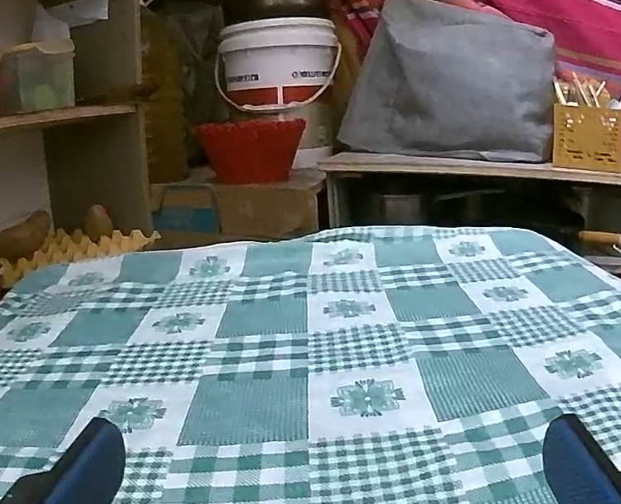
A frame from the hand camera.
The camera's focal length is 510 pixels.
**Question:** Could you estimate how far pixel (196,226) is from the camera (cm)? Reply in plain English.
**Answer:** The z-distance from the camera to pixel (196,226) is 99.4cm.

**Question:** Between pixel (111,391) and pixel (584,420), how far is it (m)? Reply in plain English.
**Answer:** Measured in 3D, the distance from pixel (584,420) to pixel (111,391) is 0.323m.

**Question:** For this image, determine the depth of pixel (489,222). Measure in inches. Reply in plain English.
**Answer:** In camera coordinates, pixel (489,222) has a depth of 45.8in.

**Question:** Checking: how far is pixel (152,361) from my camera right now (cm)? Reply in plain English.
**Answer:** In this image, the depth of pixel (152,361) is roughly 39.0cm.

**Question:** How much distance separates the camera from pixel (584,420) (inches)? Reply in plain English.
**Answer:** The z-distance from the camera to pixel (584,420) is 10.5in.

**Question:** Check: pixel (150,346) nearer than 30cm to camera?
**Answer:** no

